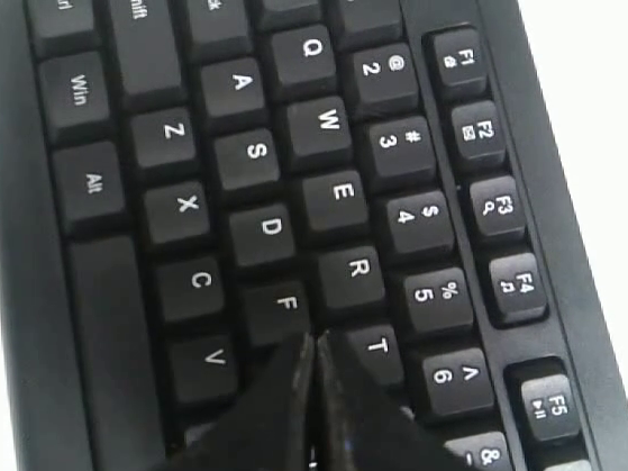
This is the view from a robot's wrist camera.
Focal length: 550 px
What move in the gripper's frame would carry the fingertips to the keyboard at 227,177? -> 0.8 in to the left, 1.7 in up, 1.2 in forward
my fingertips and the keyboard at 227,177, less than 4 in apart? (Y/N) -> Y
